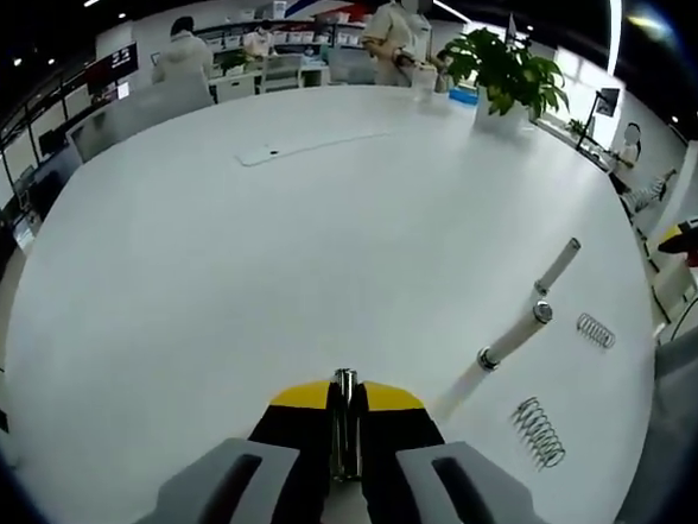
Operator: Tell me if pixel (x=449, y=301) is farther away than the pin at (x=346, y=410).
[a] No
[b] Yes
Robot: b
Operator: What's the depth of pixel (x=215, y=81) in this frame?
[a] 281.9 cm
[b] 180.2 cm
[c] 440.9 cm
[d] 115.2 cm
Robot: b
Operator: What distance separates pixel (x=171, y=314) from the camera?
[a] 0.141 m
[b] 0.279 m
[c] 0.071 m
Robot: a
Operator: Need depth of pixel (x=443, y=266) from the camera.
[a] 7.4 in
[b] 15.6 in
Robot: a
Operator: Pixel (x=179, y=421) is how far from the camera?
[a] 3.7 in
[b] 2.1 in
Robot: a
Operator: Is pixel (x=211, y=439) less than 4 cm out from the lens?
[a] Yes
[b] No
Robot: b
